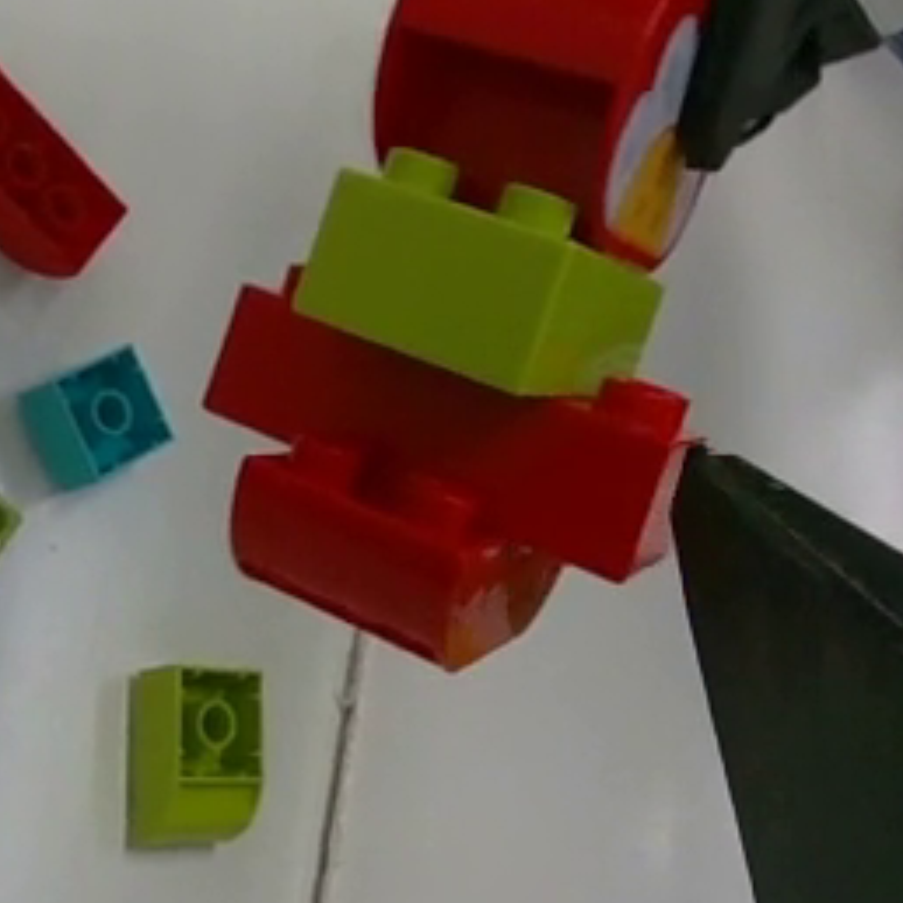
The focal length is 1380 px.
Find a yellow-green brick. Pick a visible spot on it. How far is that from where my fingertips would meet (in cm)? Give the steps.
Where the fingertips would meet: at (297, 488), depth: about 14.9 cm
Yellow-green brick: at (481, 295), depth: about 16.2 cm
Forward = object depth - fingertip depth = 16.2 - 14.9 = 1.3 cm
Right of the fingertips: about 2.1 cm
Down from the fingertips: about -2.1 cm
Straight-line distance = sqrt(forward^2 + right^2 + down^2) = sqrt(1.3^2 + 2.1^2 + (-2.1)^2) = 3.2 cm
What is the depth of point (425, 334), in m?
0.165
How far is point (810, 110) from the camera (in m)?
0.837
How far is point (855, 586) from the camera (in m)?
0.103
